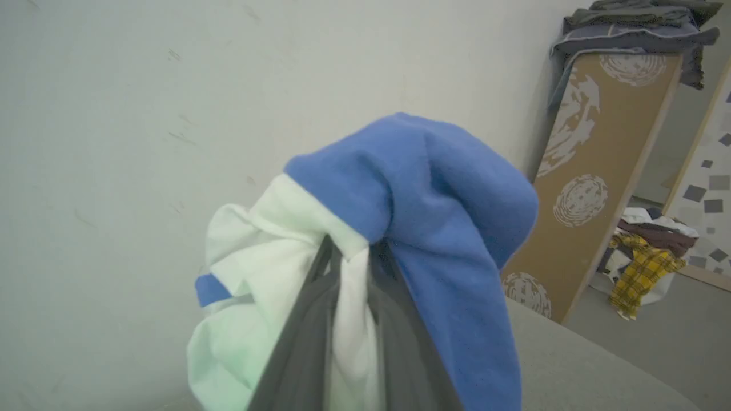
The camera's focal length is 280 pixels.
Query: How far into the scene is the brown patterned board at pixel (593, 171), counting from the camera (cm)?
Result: Approximately 71.7 cm.
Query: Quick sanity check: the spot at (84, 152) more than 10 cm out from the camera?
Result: yes
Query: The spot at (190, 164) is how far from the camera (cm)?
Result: Somewhere near 36.2 cm.
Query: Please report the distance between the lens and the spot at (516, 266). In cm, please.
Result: Looks like 92.6 cm.
